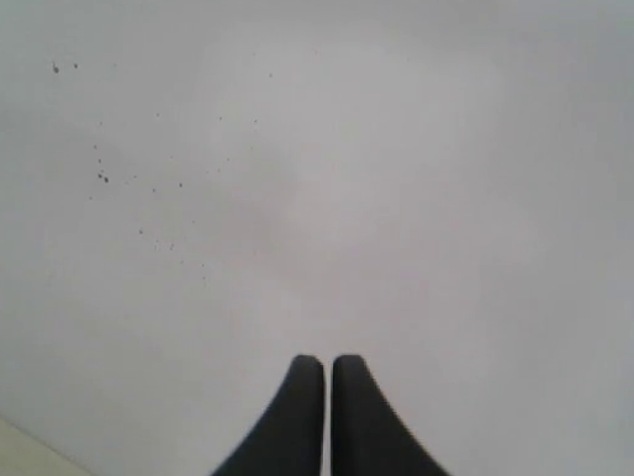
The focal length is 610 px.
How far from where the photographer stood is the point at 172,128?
0.61 meters

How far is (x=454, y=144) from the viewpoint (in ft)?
1.68

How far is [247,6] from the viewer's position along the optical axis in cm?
56.0

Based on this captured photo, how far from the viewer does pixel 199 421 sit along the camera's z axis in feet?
2.12

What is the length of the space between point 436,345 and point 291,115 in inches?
9.79

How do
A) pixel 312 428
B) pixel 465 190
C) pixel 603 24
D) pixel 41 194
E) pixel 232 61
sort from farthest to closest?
pixel 41 194
pixel 232 61
pixel 465 190
pixel 603 24
pixel 312 428

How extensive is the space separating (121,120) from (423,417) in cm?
41.9

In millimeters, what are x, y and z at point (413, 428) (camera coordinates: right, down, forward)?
(90, 176, 562)

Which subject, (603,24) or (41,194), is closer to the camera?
(603,24)

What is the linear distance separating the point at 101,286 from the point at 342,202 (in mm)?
290

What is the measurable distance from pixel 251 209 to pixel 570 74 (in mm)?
305

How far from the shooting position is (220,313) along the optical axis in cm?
62.0

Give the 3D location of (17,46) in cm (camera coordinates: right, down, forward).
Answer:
(-31.7, -20.4, 66.3)

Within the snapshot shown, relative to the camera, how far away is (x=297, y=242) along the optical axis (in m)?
0.58

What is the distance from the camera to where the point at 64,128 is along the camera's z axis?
0.66 m

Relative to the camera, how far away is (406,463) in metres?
0.08

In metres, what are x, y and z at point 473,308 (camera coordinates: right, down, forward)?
(0.136, 0.062, 0.528)

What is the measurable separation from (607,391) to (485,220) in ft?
0.56

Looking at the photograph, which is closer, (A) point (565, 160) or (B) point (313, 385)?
(B) point (313, 385)

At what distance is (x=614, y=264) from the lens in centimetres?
48.1

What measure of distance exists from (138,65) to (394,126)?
26.9 cm

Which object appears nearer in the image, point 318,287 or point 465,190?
point 465,190

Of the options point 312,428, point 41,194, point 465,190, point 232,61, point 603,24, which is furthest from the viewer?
point 41,194
